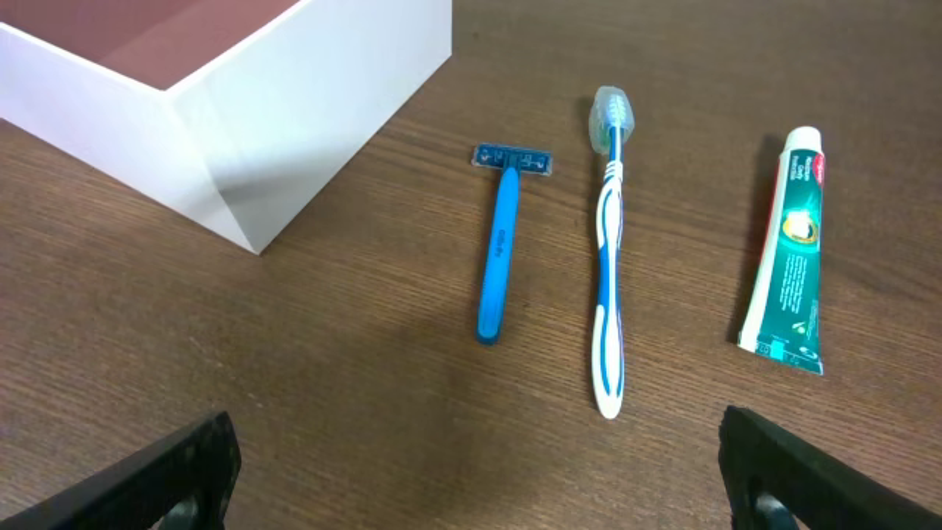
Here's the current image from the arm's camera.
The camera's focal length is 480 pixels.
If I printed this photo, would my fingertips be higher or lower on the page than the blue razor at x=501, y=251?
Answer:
lower
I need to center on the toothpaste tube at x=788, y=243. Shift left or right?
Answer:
right
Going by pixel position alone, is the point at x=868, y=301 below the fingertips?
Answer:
no
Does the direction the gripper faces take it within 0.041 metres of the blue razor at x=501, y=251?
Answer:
yes
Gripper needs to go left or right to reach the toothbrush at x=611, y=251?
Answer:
right
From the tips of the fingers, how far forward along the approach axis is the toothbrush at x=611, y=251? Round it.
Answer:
approx. 0.14 metres
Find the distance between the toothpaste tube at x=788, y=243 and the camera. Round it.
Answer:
approx. 0.23 metres
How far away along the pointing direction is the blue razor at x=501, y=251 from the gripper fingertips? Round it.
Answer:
approx. 0.13 metres
